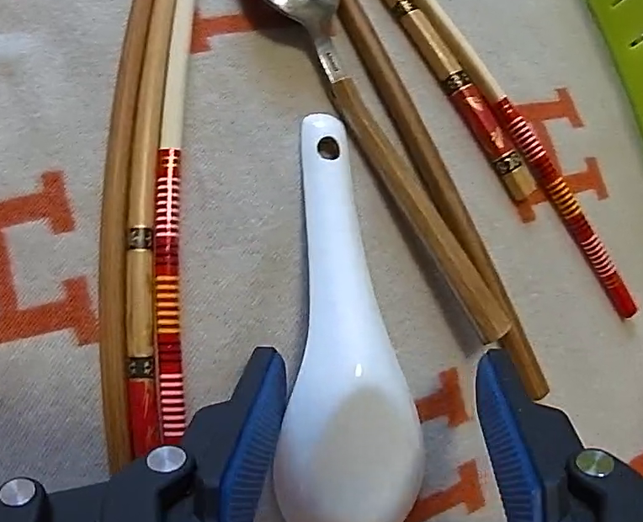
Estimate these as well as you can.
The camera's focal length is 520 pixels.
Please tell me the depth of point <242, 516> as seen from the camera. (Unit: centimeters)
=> 8.0 cm.
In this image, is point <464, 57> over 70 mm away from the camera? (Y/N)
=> Y.
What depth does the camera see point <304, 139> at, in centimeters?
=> 14.2 cm.
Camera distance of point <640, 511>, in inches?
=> 2.3 in.
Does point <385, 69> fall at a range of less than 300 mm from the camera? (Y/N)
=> Y.
